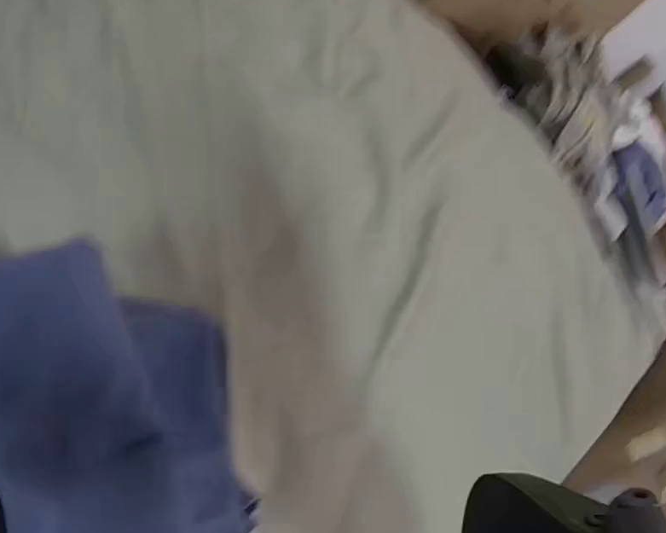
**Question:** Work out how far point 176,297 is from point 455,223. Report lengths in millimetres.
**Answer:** 269 mm

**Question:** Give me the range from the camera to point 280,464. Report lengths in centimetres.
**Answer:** 21.4 cm

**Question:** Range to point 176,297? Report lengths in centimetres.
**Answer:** 21.5 cm

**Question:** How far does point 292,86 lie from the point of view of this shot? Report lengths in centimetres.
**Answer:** 34.4 cm

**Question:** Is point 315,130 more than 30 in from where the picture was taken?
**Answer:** no

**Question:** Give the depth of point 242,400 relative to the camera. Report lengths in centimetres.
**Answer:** 21.6 cm

